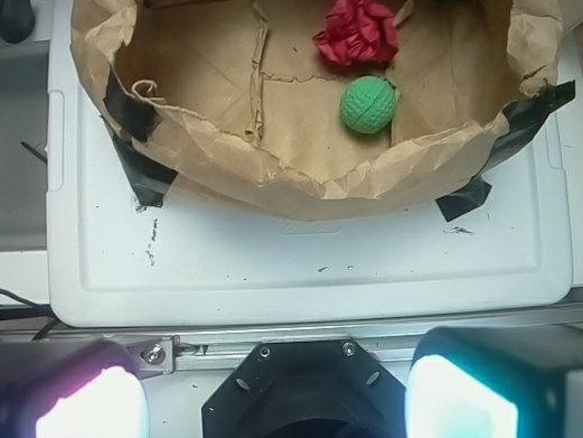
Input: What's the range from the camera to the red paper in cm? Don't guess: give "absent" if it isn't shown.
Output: Approximately 26.4 centimeters.
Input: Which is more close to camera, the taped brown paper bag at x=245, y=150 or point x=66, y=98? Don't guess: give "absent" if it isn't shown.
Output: The taped brown paper bag at x=245, y=150.
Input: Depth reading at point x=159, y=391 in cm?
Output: Approximately 26.6 centimeters.
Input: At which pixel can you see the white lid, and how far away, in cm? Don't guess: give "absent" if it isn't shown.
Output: x=301, y=261, 28.3 centimeters
